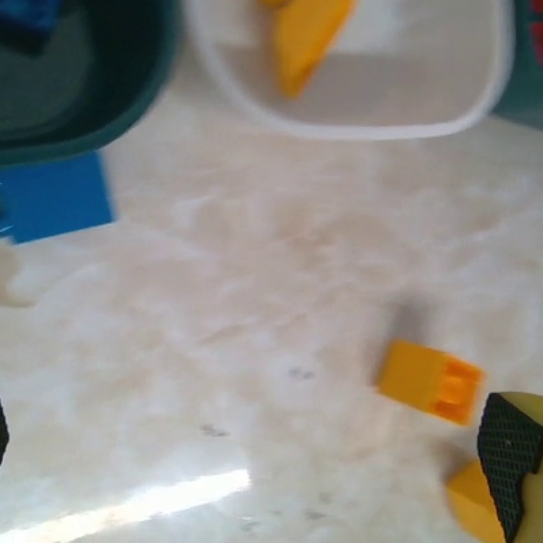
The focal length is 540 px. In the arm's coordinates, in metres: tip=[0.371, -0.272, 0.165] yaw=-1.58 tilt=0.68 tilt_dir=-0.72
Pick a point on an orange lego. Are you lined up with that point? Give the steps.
Orange lego: at (429, 379)
Where the gripper would land if it went straight down: (76, 312)
Offset right in the picture ≈ 0.165 m
Offset up in the picture ≈ -0.038 m
Picture right, in the arm's axes = (cos(yaw), sin(yaw)) = (cos(-1.58), sin(-1.58)) = (-0.009, -1.000)
Picture up, in the arm's axes = (-sin(yaw), cos(yaw)) = (1.000, -0.009)
Move = offset right × picture right + offset up × picture up = 0.165 × (-0.009, -1.000) + (-0.038) × (1.000, -0.009) = (-0.039, -0.165) m
Target = tip + move = (0.371, -0.272) + (-0.039, -0.165) = (0.332, -0.437) m
Length of the move = √((-0.039)² + (-0.165)²) = 0.170 m
Lined up (within 0.02 m)? 0.170 ≥ 0.02, so no
